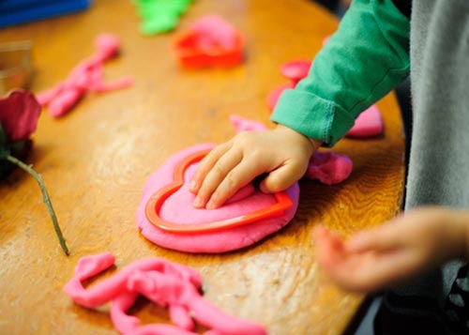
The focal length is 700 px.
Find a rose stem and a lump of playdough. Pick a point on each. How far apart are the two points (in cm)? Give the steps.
Rose stem: at (44, 198), depth: about 54.0 cm
Lump of playdough: at (202, 215), depth: about 50.9 cm
Gap in the image plane: about 12.4 cm
Depth gap = 54.0 - 50.9 = 3.1 cm
Total distance = sqrt(gap in the image plane^2 + depth gap^2) = sqrt(12.4^2 + 3.1^2) = 12.8 cm
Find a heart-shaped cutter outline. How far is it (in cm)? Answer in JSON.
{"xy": [207, 226], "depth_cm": 49.7}
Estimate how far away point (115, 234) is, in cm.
53.0
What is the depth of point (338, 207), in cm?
52.5
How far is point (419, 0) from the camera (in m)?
0.50
